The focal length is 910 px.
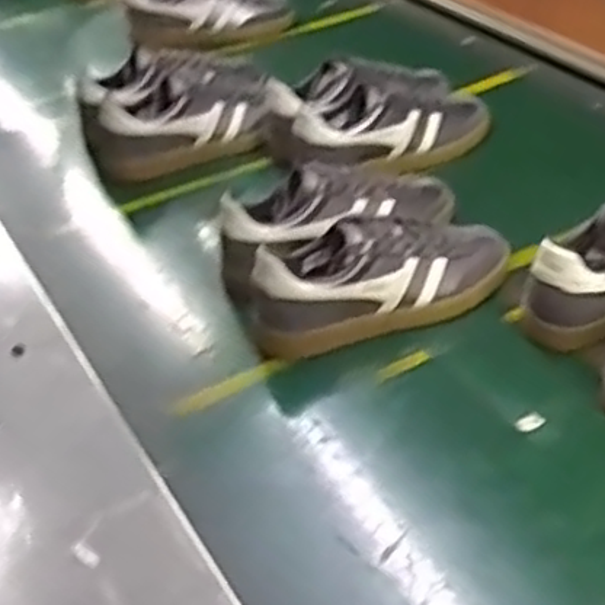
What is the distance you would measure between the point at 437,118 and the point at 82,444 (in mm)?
576

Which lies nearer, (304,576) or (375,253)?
(304,576)

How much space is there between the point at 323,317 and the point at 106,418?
20.2 cm

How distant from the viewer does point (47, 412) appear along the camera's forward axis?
2.492 feet

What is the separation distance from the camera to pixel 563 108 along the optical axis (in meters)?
1.170

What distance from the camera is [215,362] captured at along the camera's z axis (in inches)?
32.96

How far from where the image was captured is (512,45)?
1350 mm

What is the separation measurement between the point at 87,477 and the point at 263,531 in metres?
0.139

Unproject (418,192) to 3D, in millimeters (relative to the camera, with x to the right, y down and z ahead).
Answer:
(121, -115, 940)

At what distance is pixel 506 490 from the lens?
27.28 inches

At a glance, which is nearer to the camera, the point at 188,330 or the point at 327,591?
the point at 327,591

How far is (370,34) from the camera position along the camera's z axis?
1445mm

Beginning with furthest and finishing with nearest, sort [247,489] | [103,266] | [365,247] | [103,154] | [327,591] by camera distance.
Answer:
[103,154] > [103,266] > [365,247] > [247,489] > [327,591]

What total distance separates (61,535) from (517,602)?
324 mm

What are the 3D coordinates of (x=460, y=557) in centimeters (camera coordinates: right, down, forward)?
(11.4, 18.2, 65.0)

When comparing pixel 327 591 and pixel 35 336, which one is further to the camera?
pixel 35 336

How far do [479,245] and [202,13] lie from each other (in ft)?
2.542

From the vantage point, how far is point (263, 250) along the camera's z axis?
0.795 metres

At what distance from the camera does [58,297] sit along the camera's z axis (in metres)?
0.945

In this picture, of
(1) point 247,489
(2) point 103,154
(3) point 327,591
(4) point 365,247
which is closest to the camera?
(3) point 327,591

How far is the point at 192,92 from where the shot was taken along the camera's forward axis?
109.7 cm

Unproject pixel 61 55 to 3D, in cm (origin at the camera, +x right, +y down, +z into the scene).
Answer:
(-43.2, -44.6, 167.1)

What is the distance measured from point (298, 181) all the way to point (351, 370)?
19.8 cm
